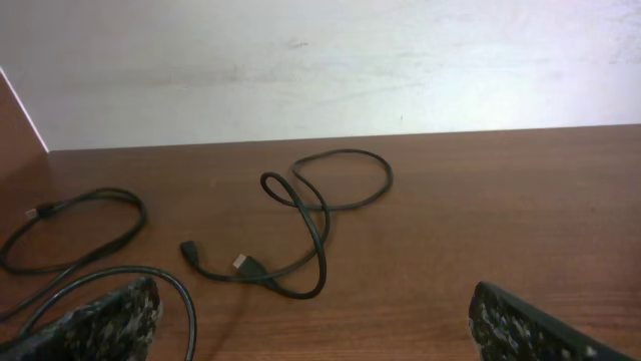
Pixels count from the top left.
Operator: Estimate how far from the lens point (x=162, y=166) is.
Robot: 556mm.
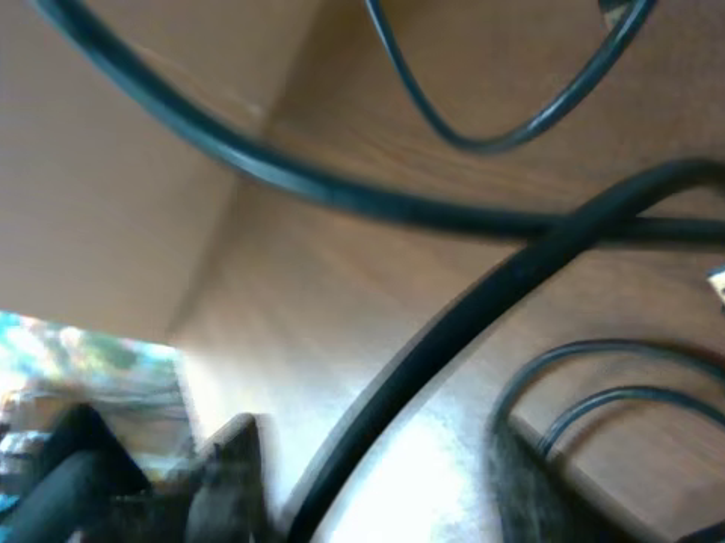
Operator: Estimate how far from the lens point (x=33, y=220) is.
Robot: 667mm.
